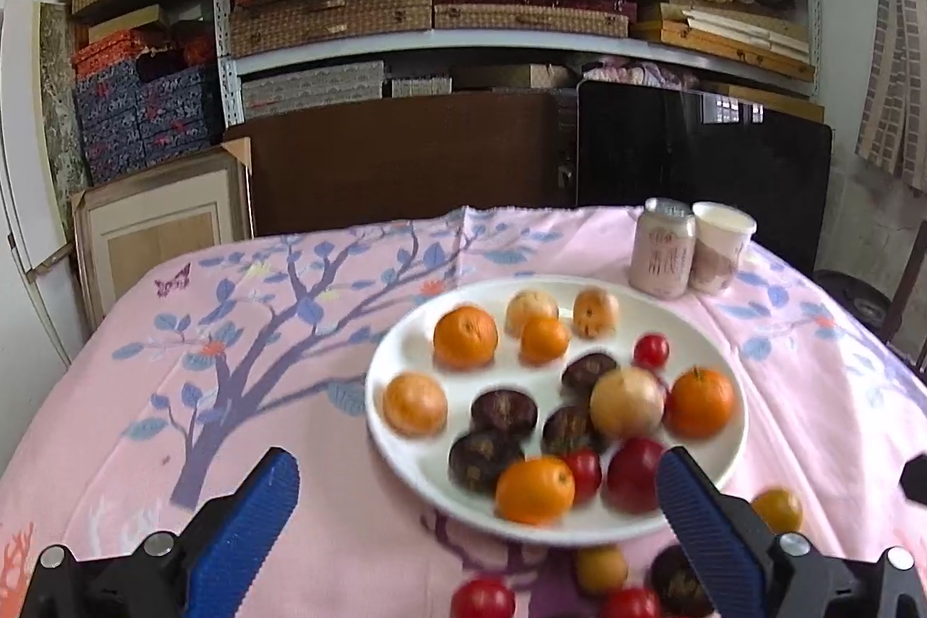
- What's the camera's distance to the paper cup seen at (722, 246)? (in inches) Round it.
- Approx. 15 in.
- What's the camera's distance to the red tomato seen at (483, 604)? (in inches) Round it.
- Approx. 6 in.
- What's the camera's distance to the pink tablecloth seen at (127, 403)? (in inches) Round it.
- Approx. 11 in.
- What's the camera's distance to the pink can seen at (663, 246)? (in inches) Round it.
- Approx. 16 in.
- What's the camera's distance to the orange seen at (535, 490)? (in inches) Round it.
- Approx. 8 in.
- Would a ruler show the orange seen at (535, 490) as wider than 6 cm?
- No.
